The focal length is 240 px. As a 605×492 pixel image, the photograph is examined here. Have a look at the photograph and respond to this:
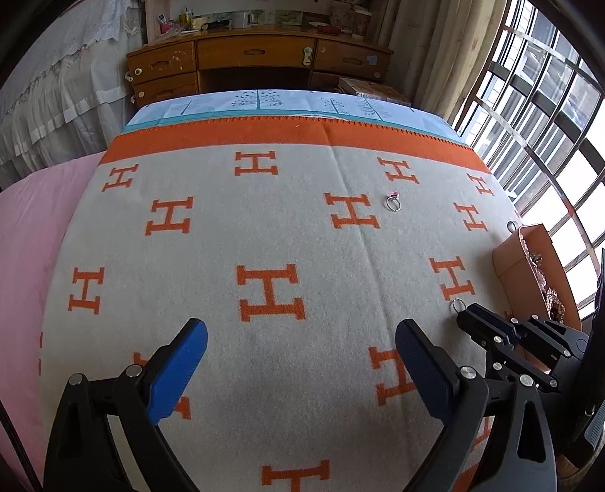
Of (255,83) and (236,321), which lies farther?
(255,83)

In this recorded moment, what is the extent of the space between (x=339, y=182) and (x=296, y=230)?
81mm

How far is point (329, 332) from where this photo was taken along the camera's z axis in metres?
0.161

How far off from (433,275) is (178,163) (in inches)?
11.67

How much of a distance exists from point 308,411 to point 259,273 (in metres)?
0.107

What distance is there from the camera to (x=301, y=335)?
15.7 cm

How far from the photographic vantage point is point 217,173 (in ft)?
0.767

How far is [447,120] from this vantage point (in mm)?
590

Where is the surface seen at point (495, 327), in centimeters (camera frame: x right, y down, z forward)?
(15.2, 6.1, 13.3)

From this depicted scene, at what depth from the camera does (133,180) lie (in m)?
0.220

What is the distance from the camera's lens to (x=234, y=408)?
0.124 meters

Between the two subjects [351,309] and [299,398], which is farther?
[351,309]

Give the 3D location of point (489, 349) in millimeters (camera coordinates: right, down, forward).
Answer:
(139, 74, 122)

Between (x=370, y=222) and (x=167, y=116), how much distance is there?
0.357 m

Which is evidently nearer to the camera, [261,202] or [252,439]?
[252,439]

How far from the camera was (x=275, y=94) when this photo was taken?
37.0cm

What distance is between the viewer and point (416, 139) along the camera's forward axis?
0.338 metres

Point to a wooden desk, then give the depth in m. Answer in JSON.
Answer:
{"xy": [257, 63], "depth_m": 0.780}
